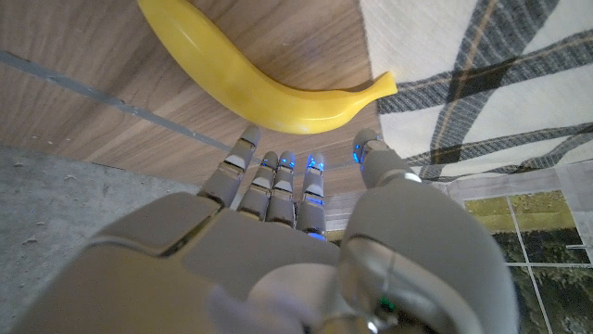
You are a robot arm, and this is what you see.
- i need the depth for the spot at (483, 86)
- 174 millimetres
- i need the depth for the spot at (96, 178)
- 335 millimetres
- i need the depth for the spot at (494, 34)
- 131 millimetres
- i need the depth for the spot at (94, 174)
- 332 millimetres
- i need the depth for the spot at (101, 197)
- 339 millimetres
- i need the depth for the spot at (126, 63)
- 148 millimetres
